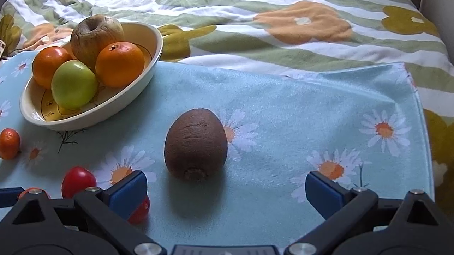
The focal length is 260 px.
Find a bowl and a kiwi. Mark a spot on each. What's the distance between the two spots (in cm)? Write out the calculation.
Bowl: at (39, 108), depth ≈ 27.2 cm
Kiwi: at (196, 148), depth ≈ 18.6 cm
Difference in the image plane ≈ 21.5 cm
Depth difference = 27.2 - 18.6 = 8.6 cm
Straight-line distance = √(difference in the image plane² + depth difference²) = √(21.5² + 8.6²) = 23.2 cm
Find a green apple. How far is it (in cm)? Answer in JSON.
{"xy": [74, 83], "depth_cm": 24.3}
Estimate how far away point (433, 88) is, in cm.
42.9
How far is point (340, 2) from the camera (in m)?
0.777
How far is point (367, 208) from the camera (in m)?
0.073
